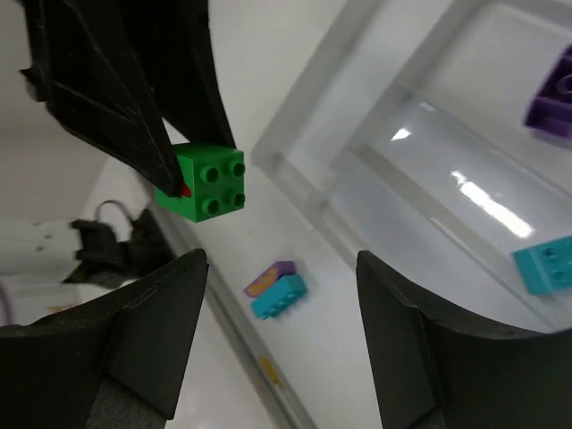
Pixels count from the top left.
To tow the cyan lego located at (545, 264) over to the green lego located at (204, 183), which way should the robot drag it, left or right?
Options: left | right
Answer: left
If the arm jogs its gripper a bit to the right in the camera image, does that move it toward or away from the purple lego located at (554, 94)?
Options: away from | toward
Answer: toward
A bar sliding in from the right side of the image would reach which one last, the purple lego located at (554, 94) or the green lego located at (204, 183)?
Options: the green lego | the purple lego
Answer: the green lego
